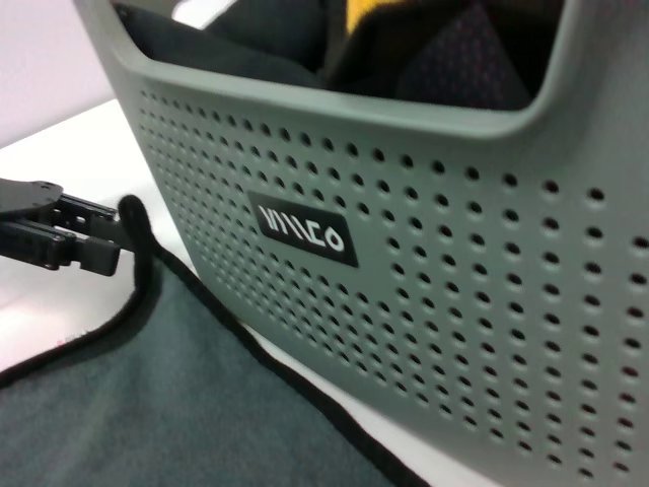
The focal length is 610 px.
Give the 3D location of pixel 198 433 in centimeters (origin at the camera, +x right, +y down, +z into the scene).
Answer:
(-6.4, 9.1, 29.8)

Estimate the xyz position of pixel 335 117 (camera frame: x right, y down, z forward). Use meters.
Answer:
(0.001, -0.039, 0.186)

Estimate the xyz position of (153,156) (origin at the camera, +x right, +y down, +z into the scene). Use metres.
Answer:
(-0.089, -0.044, 0.307)

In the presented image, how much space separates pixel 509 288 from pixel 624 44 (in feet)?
0.258

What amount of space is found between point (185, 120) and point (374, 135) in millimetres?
108

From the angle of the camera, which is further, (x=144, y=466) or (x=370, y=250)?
(x=144, y=466)

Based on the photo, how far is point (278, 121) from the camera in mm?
211

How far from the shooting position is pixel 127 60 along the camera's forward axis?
0.879 ft

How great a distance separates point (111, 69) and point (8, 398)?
7.47 inches

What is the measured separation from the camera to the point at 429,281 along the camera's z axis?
0.206 meters

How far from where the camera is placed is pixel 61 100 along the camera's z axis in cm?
75.3

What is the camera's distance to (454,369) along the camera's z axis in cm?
22.3

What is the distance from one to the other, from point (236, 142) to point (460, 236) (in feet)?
0.342

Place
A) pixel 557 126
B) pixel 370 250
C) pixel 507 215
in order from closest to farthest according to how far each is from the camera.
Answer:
pixel 557 126, pixel 507 215, pixel 370 250

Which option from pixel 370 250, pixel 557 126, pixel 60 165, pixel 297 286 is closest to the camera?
pixel 557 126

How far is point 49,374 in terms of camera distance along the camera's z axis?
35.1cm

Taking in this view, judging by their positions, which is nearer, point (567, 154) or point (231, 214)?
point (567, 154)

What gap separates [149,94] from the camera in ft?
0.893

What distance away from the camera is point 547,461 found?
0.217m

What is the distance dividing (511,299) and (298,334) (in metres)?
0.145

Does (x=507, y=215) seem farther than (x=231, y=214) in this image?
No

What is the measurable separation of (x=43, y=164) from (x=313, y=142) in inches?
21.79

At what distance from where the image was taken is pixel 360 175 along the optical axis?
0.197 m
